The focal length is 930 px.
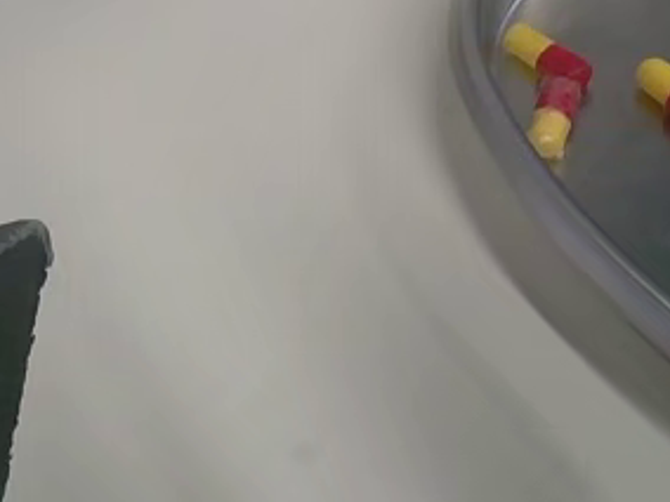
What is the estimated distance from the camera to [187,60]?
0.723 ft

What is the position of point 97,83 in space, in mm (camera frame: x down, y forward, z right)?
(-41, 222, -58)

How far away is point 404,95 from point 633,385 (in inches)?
3.09

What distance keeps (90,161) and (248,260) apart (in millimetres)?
49

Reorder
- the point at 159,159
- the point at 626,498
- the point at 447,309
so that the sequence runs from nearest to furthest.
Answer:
1. the point at 626,498
2. the point at 447,309
3. the point at 159,159

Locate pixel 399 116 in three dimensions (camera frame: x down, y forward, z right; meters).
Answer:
(-0.029, 0.199, 0.014)

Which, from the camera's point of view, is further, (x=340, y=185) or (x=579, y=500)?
(x=340, y=185)

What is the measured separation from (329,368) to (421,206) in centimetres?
3.8

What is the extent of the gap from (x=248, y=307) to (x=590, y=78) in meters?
0.09

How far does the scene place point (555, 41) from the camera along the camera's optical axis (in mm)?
207

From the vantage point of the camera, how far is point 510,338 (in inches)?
6.59

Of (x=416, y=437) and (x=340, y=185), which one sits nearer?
(x=416, y=437)

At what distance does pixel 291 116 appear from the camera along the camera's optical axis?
0.670ft

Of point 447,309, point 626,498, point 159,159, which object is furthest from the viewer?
point 159,159

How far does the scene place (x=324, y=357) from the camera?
0.562 ft

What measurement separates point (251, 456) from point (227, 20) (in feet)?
0.37

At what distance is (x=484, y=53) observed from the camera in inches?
7.09

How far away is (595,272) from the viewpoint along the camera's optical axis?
15.4cm

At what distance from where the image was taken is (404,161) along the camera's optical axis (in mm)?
192

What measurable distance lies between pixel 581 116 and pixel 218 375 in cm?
9.3

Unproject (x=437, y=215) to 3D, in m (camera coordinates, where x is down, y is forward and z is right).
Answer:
(-0.007, 0.184, 0.020)

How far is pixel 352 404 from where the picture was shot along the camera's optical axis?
0.17 metres
